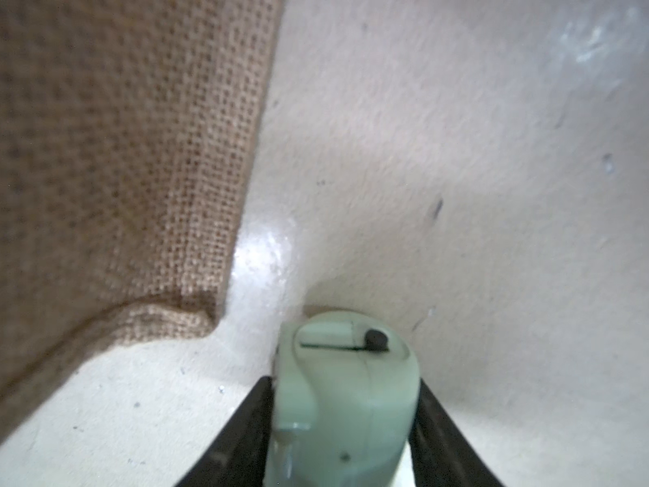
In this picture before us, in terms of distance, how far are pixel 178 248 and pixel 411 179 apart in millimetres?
66

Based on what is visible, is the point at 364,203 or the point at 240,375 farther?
the point at 240,375

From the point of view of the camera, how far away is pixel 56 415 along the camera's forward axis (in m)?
0.119

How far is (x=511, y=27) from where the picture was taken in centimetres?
5.8

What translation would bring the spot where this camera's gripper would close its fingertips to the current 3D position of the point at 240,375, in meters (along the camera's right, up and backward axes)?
(-0.036, 0.006, -0.006)

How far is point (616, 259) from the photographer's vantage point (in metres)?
0.072

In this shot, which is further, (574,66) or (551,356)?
(551,356)

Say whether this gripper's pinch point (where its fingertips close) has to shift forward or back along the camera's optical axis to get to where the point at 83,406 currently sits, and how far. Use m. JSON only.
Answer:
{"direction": "forward", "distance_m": 0.020}

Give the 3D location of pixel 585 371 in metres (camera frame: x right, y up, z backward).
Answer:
(0.086, -0.039, -0.085)

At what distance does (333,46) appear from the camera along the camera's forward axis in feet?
0.206

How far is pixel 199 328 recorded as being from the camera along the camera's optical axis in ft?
0.280

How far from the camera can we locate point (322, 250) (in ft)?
0.267

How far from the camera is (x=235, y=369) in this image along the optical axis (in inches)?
3.96

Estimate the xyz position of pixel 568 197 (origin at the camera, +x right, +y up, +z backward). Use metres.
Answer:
(0.065, 0.011, -0.068)

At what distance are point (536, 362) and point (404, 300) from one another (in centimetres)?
4.9

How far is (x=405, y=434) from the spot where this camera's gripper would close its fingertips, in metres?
0.029

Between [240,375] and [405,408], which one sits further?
[240,375]

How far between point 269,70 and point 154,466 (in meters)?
0.155

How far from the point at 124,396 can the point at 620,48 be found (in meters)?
0.181

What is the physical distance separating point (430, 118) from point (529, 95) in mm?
23

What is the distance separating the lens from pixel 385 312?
86 millimetres

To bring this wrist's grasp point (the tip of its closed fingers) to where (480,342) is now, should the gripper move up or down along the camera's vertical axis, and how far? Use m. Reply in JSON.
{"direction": "up", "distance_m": 0.020}

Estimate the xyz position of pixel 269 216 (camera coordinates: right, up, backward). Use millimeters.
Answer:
(-15, 7, -80)

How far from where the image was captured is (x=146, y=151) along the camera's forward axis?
6.2cm

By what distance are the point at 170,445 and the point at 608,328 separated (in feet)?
0.544
